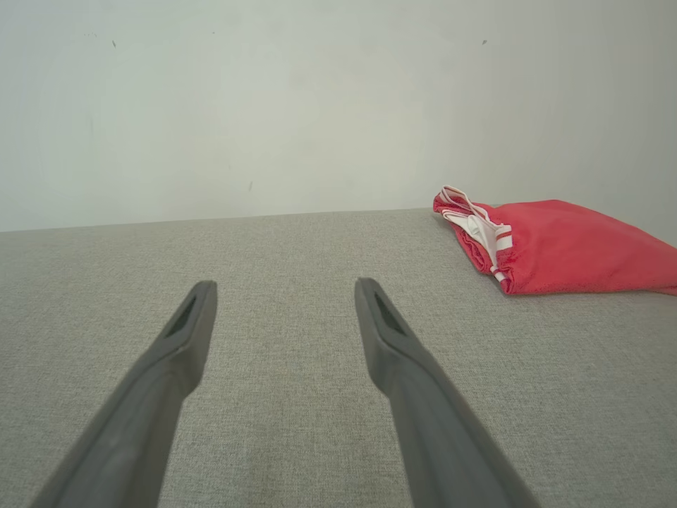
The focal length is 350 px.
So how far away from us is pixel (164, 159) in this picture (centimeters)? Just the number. 60.2
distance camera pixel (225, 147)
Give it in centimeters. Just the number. 59.9
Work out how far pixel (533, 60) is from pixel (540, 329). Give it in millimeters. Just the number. 484
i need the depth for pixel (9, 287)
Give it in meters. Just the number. 0.305
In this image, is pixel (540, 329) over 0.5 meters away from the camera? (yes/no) no
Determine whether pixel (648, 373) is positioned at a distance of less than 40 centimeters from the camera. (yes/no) yes
